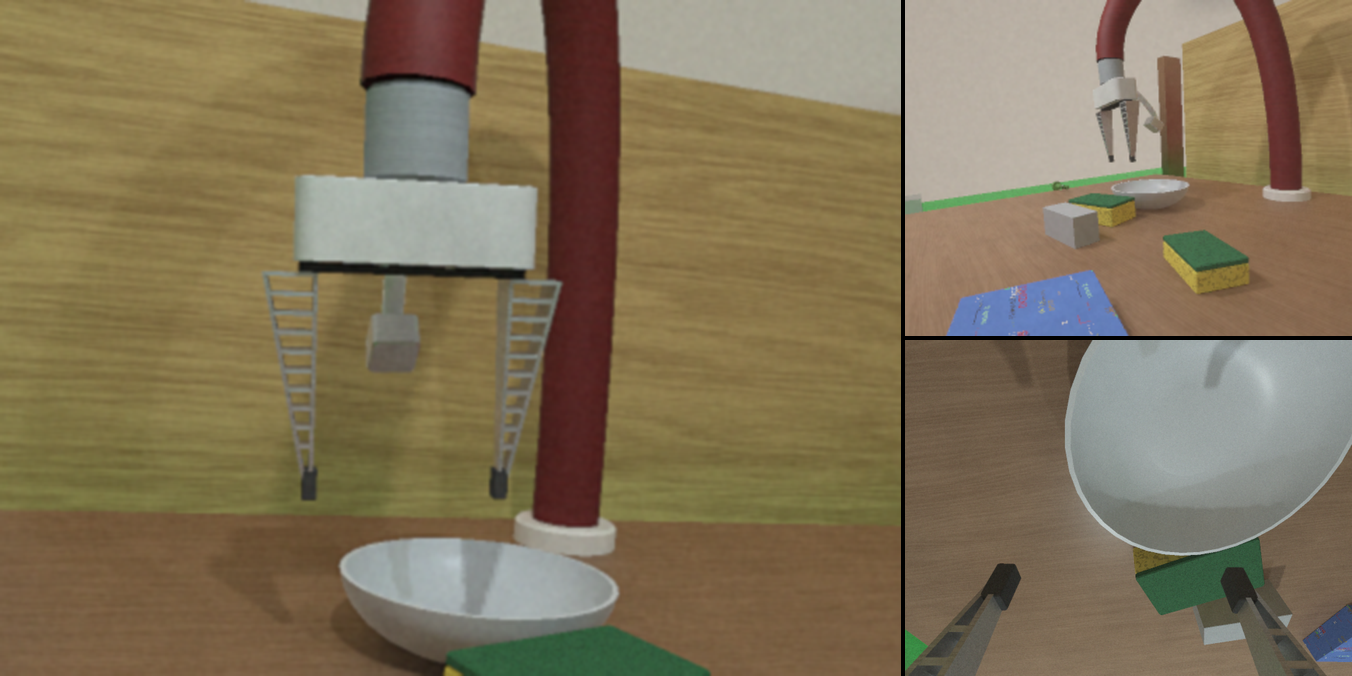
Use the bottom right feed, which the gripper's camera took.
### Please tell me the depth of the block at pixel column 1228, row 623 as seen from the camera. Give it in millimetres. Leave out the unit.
239

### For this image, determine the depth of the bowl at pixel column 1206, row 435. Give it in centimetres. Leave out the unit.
16.1

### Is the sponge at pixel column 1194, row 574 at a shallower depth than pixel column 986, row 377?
no

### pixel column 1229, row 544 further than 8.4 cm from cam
yes

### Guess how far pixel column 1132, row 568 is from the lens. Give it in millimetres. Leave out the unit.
245

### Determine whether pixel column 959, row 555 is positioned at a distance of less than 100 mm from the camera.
no

